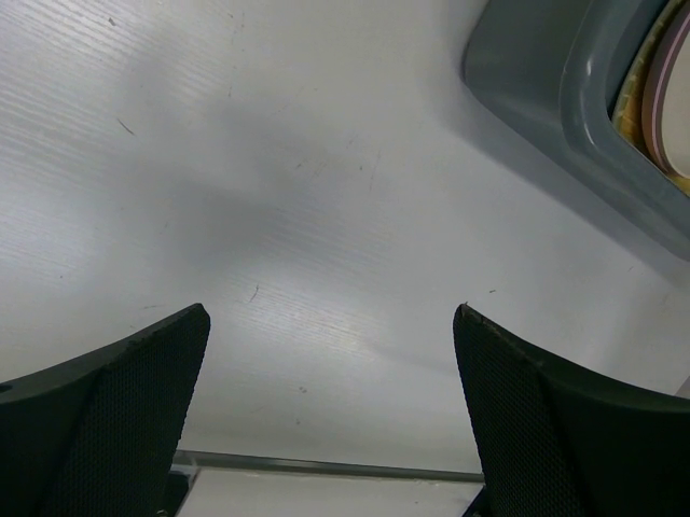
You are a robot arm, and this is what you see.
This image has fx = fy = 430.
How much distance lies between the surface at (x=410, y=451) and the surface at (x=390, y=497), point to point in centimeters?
~6.5 centimeters
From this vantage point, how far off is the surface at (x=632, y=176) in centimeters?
~23.7 centimeters
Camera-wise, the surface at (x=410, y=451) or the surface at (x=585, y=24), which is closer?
the surface at (x=585, y=24)
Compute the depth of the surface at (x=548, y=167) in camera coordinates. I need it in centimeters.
~40.7 centimeters
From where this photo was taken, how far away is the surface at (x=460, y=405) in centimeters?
~50.5 centimeters
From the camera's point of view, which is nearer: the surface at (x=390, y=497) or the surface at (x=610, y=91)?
the surface at (x=610, y=91)
